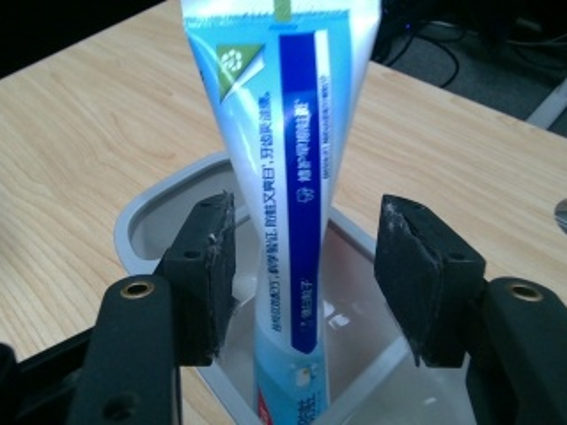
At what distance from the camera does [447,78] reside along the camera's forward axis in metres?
1.50

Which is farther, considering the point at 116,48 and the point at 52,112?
the point at 116,48

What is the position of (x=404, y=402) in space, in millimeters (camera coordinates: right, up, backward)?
(68, -106, -215)

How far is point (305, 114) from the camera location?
10.9 cm

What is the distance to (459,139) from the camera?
0.34m

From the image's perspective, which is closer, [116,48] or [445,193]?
[445,193]

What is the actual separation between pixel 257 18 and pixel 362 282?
105mm

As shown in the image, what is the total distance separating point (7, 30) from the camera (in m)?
0.61

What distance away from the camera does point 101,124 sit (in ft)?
1.19

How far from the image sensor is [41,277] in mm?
267

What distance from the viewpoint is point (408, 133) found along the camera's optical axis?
0.35 metres

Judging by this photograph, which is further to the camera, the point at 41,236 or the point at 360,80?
the point at 41,236

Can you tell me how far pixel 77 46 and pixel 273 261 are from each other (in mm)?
461

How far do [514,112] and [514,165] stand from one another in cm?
126.4

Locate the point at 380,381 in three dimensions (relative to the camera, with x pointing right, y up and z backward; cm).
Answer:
(2.9, -5.0, -11.5)

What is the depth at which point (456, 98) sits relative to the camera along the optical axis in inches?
14.84

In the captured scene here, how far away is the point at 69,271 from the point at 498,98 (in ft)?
5.12
